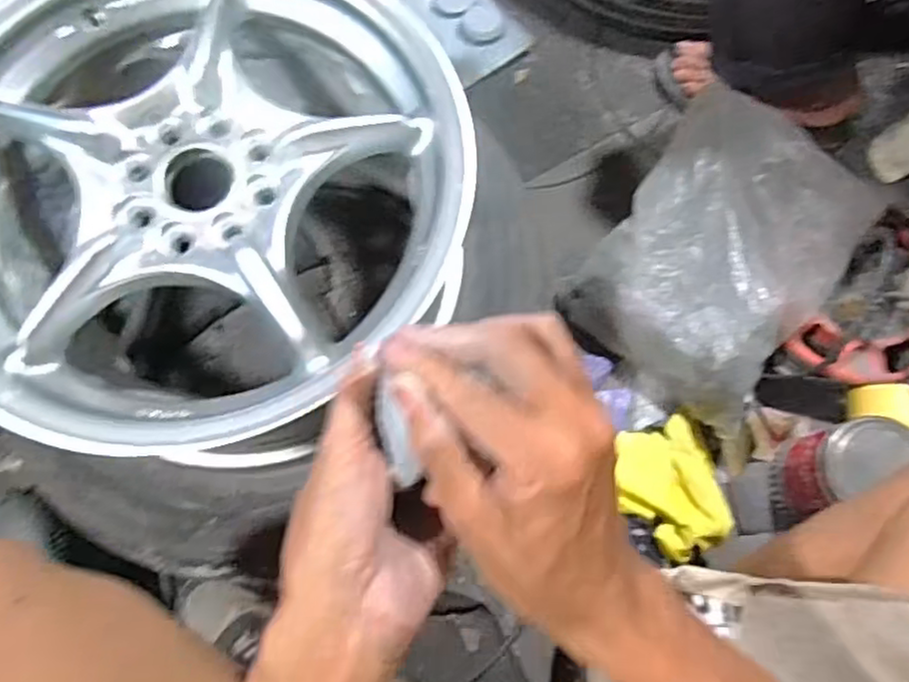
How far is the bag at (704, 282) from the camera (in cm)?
70.9
